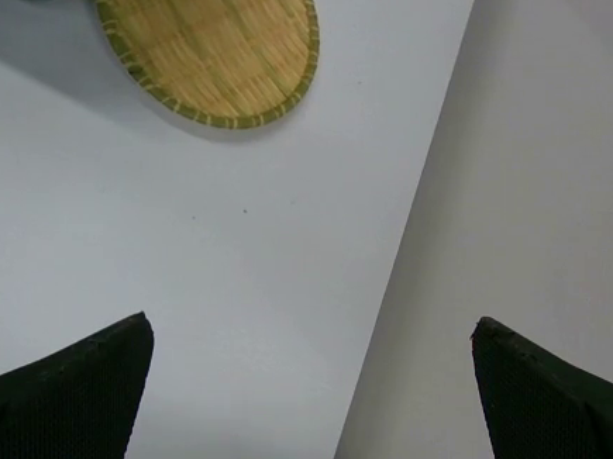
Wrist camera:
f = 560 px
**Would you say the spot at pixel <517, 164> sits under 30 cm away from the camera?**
nope

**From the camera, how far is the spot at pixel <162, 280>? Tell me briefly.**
About 40.3 cm.

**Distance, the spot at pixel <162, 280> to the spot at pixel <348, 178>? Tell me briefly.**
I'd say 18.9 cm.

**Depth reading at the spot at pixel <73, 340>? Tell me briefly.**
I'd estimate 36.8 cm.

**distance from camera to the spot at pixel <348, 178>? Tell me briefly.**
It's 49.6 cm away.

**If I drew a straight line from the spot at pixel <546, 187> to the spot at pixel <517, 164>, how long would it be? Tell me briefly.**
That's roughly 4.6 cm.

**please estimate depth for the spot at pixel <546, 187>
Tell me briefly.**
About 45.3 cm from the camera.

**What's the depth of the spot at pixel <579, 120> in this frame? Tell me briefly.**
45.7 cm, roughly.

